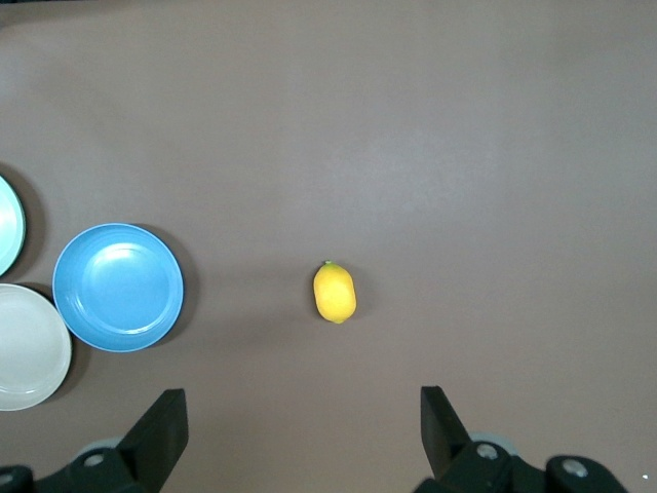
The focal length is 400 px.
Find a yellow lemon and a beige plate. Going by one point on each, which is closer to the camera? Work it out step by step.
Yellow lemon: at (334, 292), depth ≈ 56.4 cm
Beige plate: at (27, 350), depth ≈ 62.0 cm
Comparison: 56.4 < 62.0
Answer: yellow lemon
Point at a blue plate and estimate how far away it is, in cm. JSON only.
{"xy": [119, 289], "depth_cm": 61.4}
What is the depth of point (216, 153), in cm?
60.8
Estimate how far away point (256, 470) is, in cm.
64.6
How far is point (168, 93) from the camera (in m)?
0.601
